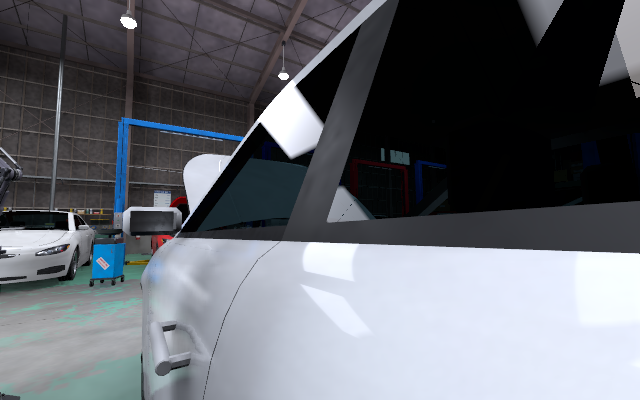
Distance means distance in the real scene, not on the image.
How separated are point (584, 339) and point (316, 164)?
313 millimetres

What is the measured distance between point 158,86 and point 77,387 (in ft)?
42.892

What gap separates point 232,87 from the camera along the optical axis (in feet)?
44.068

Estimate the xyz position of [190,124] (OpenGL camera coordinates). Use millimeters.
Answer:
(-5848, 3409, -12770)

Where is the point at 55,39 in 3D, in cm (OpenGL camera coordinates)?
(-928.2, 563.3, -992.4)

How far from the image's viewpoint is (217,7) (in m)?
9.927

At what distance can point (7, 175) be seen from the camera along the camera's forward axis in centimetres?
156.9

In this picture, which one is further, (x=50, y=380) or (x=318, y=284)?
(x=50, y=380)

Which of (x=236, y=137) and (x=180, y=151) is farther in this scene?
(x=180, y=151)

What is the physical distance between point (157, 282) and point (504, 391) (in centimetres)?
104.6

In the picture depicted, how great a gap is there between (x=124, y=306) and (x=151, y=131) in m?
10.315

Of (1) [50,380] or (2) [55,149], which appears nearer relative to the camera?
(1) [50,380]

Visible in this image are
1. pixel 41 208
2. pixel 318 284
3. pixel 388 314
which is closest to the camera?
pixel 388 314

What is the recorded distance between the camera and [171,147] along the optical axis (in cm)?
1226.7

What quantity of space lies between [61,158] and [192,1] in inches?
287.53

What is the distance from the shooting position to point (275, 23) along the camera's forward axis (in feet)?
34.971

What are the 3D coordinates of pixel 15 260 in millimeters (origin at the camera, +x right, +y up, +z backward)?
(-4943, -982, -4591)

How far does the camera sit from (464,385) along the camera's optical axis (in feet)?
0.353

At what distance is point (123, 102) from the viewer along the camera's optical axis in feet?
37.529

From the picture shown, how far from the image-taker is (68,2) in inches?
353.04

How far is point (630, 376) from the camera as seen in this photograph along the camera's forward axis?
0.081 metres

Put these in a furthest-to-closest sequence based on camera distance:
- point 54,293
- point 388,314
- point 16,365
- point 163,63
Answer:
point 163,63 → point 54,293 → point 16,365 → point 388,314

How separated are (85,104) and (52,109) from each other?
0.990m
